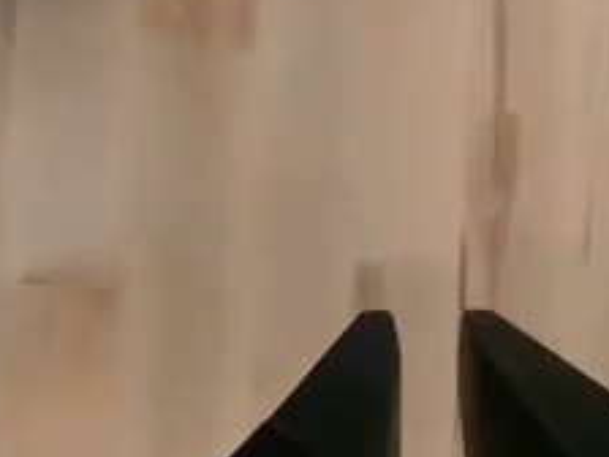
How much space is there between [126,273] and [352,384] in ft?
0.843

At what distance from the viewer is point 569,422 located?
0.074m

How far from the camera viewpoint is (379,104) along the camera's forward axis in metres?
0.349

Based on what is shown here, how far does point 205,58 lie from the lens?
33.6 cm

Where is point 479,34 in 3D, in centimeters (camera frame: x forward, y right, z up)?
(35.7, 7.2, 8.0)

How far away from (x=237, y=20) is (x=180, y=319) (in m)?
0.115

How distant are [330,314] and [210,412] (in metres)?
0.058

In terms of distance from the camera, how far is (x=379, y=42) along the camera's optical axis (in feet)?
1.145

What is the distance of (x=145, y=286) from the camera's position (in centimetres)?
33.1

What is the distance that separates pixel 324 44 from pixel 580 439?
28.9 cm

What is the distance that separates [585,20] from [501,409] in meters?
0.316

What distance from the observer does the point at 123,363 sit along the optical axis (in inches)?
12.96

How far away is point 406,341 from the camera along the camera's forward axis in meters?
0.349

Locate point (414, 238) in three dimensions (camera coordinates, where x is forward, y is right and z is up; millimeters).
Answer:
(351, 44, -4)

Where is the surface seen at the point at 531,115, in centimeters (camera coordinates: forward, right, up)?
(36.1, 9.5, 4.7)

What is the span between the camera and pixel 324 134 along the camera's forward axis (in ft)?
1.130

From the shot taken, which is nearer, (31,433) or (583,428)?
(583,428)

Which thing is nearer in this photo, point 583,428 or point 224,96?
point 583,428

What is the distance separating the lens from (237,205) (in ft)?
1.109

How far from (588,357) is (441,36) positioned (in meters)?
0.146
